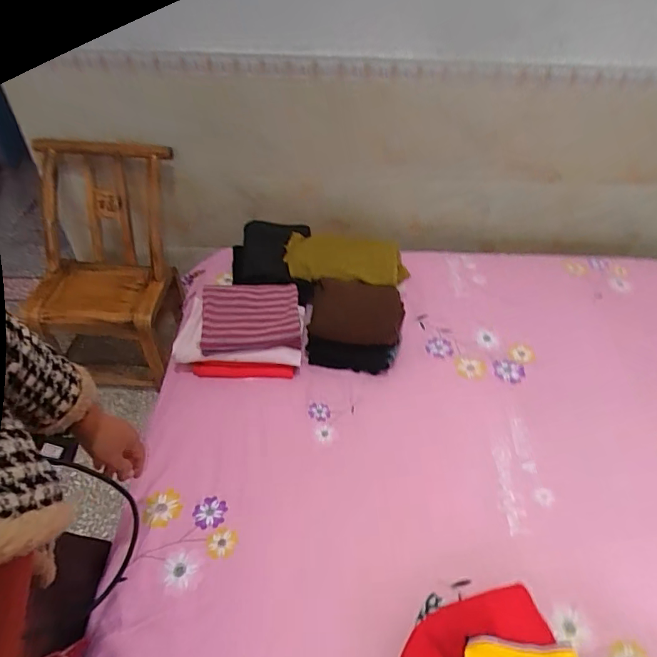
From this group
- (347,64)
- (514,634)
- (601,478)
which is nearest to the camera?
(514,634)

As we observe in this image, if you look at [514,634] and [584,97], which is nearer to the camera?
[514,634]

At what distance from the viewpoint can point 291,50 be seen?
3.319 ft

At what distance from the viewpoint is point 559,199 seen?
154.9 centimetres

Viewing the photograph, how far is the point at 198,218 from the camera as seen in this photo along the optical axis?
1.54 meters

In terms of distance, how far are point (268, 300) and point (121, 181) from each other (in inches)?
30.47

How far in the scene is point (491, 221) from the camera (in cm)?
161.8

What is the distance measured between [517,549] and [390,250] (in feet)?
2.11

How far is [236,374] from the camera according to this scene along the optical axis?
996 mm

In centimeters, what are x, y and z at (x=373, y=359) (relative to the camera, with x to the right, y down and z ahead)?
(9.8, 6.8, 102.5)

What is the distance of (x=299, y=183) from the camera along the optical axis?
56.57 inches

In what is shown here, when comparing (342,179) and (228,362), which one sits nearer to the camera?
(228,362)

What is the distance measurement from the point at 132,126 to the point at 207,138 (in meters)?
0.24

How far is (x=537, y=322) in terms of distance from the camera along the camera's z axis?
1.14m

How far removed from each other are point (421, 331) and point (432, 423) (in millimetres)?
246

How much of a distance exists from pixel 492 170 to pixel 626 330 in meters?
0.69

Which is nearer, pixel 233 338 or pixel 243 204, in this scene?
pixel 233 338

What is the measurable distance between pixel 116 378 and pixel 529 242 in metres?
1.47

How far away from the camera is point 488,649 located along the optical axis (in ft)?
2.05

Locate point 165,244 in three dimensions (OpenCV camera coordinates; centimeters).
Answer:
(-54.5, -27.9, 156.8)

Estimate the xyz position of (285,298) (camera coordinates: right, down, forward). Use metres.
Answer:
(-0.092, -0.064, 1.007)

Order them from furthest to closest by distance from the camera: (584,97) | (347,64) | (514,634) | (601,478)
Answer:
(584,97)
(347,64)
(601,478)
(514,634)

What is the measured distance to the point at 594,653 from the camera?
68.0 centimetres
